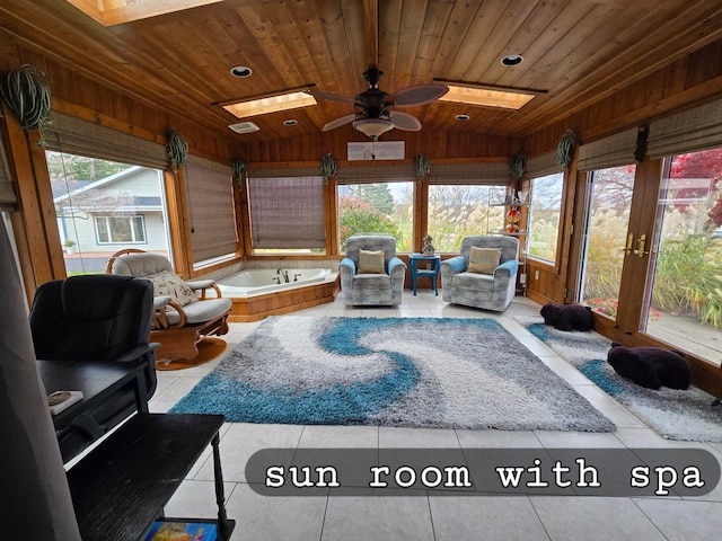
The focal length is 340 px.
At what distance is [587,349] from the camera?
10.3ft

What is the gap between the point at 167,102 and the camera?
344 centimetres

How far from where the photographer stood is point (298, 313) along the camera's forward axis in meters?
4.43

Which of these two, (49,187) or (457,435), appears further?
(49,187)

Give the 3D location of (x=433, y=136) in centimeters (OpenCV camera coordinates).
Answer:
(114, -209, 530)

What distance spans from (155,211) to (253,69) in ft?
6.51

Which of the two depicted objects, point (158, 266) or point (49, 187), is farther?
point (158, 266)

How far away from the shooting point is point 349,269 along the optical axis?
4496mm

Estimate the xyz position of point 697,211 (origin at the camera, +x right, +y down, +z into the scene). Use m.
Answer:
(2.54, -0.45, 2.57)

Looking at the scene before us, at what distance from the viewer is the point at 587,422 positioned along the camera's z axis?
6.93ft

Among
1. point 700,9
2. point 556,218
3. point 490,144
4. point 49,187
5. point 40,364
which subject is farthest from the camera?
point 490,144

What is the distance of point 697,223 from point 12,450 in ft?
12.2

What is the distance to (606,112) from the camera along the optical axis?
342 centimetres

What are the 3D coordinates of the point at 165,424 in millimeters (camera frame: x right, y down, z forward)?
(-713, 561, 1239)

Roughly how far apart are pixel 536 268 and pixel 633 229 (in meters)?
1.84

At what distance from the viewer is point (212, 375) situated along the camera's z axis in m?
2.75

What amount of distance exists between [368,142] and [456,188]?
1.60m

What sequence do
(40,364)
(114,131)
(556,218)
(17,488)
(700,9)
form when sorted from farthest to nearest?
(556,218), (114,131), (700,9), (40,364), (17,488)

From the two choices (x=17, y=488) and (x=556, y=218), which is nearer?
(x=17, y=488)

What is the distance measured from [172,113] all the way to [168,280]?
1974 mm

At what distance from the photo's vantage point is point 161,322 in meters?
2.87

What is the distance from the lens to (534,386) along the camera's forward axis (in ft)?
8.31

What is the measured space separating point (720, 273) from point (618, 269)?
2.99 feet
